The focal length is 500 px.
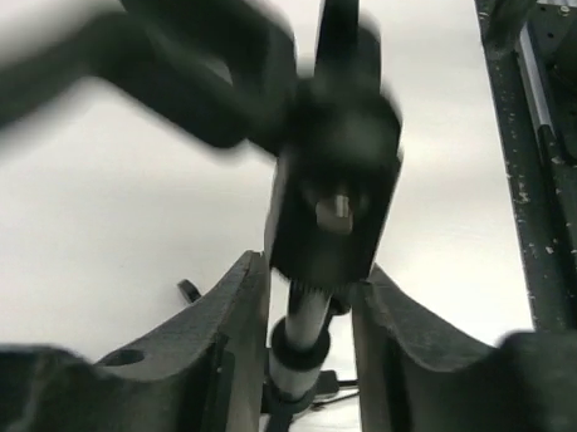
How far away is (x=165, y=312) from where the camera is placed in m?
0.324

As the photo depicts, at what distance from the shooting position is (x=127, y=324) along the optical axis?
31.9 centimetres

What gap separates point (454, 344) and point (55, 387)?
63mm

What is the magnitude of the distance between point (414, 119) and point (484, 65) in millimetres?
105

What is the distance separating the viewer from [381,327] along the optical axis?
0.291 ft

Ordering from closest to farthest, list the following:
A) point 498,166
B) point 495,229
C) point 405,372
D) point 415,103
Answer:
point 405,372 < point 495,229 < point 498,166 < point 415,103

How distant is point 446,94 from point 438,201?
0.114m

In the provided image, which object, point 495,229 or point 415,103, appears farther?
point 415,103

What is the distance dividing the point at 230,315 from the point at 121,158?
0.315 metres

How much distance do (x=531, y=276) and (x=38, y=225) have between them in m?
0.354

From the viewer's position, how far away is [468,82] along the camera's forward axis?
436 mm

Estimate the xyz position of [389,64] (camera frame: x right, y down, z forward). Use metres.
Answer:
(0.092, -0.138, 0.443)

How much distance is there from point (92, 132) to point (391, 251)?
248 millimetres

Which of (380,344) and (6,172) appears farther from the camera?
(6,172)

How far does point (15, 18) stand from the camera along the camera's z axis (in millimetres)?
455

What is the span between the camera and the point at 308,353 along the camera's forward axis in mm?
153

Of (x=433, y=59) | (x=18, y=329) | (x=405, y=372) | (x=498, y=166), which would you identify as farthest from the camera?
(x=433, y=59)

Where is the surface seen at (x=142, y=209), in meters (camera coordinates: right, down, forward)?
(-0.104, -0.005, 0.361)

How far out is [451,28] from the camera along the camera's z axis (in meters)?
0.470

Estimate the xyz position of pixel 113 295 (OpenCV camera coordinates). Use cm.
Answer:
(-11.3, 5.2, 32.8)

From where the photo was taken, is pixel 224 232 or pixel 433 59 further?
pixel 433 59

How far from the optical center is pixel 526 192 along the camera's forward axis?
1.274 feet

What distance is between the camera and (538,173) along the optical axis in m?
0.398
